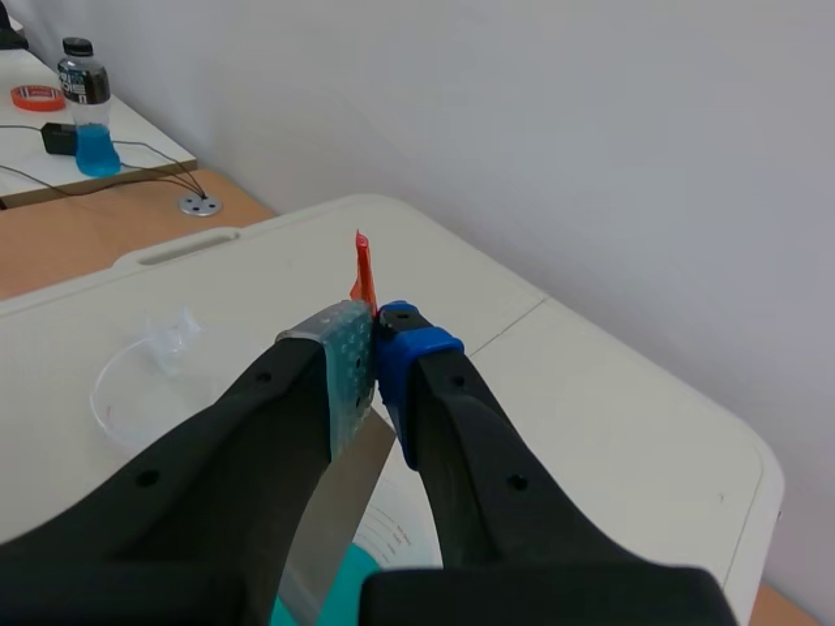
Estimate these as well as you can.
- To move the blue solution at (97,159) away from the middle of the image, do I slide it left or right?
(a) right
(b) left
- b
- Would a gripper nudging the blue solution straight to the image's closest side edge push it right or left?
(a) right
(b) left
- b
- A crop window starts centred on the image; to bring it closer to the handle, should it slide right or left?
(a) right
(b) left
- b
